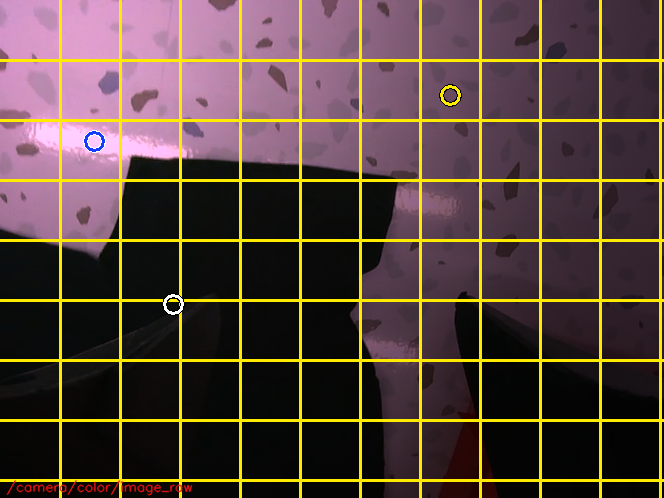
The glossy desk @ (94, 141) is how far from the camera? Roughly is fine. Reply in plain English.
261 millimeters, roughly.
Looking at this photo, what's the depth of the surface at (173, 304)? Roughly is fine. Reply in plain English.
About 278 millimeters.
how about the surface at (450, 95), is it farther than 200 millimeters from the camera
Yes.
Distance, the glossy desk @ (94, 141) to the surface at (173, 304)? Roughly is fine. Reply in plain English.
About 117 millimeters.
